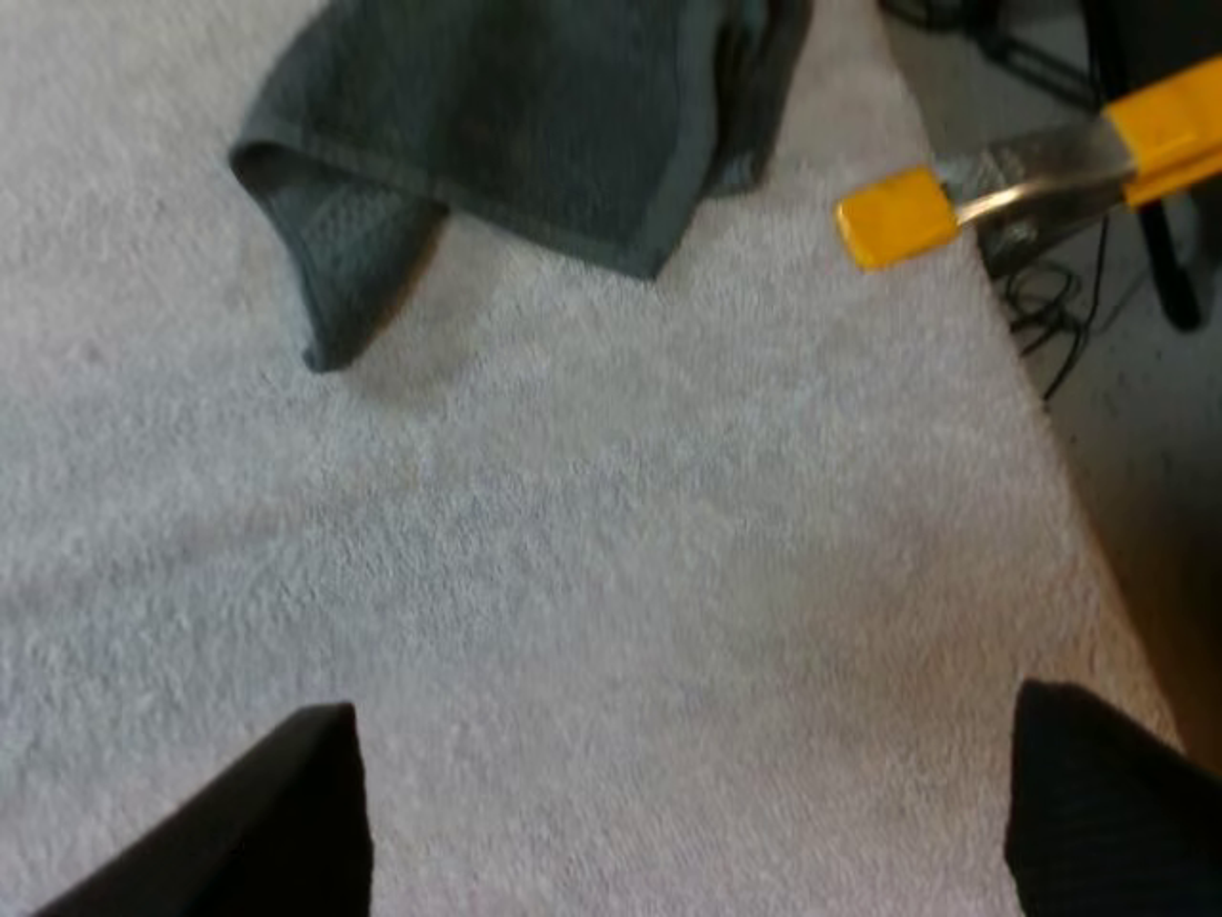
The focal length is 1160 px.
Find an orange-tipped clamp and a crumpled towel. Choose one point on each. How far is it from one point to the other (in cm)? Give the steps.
Orange-tipped clamp: at (1011, 176), depth: about 37.8 cm
Crumpled towel: at (518, 115), depth: about 39.6 cm
Gap across the image: about 16.3 cm
Depth gap = 39.6 - 37.8 = 1.8 cm
Total distance = sqrt(gap across the image^2 + depth gap^2) = sqrt(16.3^2 + 1.8^2) = 16.4 cm
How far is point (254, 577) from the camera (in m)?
0.379
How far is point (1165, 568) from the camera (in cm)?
93.5
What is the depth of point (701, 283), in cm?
38.6
